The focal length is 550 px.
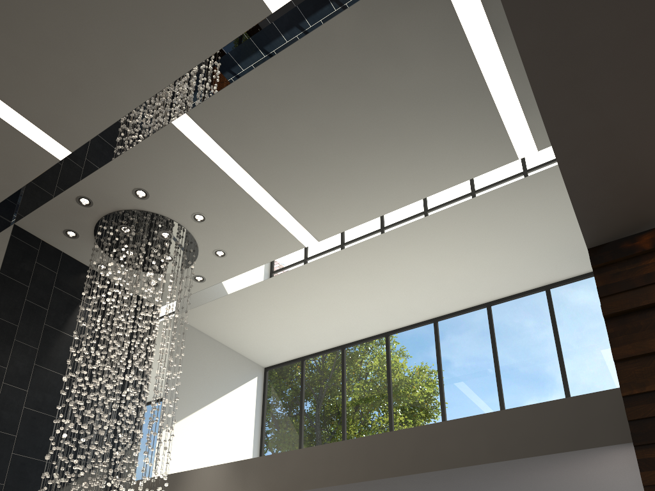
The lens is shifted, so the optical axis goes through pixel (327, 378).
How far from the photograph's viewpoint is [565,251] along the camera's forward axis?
731 cm

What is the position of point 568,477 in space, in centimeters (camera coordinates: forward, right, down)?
(565, 247, 102)

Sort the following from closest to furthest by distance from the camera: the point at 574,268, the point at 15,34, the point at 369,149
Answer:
1. the point at 15,34
2. the point at 369,149
3. the point at 574,268

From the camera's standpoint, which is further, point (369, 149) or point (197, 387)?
point (197, 387)

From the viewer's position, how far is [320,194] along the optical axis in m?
6.36

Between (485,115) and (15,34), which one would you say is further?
(485,115)

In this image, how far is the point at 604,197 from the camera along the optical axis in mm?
1991

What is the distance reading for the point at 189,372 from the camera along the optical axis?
886cm

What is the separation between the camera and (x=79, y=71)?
4.97 m

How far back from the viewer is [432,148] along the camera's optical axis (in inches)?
226

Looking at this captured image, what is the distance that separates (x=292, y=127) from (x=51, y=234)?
3580 millimetres

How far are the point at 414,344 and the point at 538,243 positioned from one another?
2524 millimetres

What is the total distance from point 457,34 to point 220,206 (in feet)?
10.4

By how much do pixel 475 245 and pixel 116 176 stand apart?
4445 millimetres

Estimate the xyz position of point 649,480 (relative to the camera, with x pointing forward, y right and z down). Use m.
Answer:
(1.86, 1.09, 0.35)

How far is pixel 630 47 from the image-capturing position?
148 centimetres

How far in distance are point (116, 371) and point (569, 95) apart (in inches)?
207

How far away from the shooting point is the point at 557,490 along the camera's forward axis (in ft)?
20.4

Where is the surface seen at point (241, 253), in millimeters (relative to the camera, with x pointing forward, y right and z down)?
(7375, -1150, -1665)

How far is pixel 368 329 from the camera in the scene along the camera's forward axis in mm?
9236

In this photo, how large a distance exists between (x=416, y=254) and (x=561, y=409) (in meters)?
3.21

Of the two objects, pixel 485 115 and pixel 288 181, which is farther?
pixel 288 181

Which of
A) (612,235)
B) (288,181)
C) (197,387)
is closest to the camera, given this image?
(612,235)
